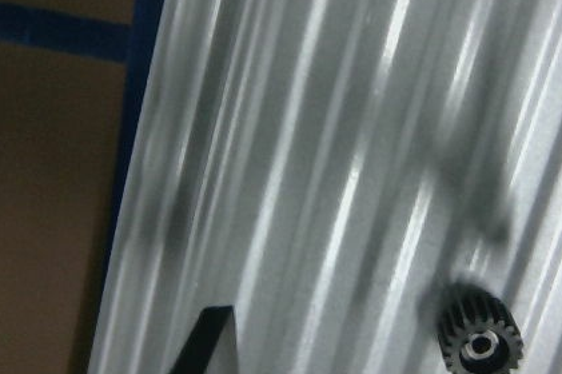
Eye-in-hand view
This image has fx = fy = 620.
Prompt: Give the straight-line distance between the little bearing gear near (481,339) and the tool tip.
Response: Measured at the fingertips, my distance to the little bearing gear near (481,339) is 0.9 inches.

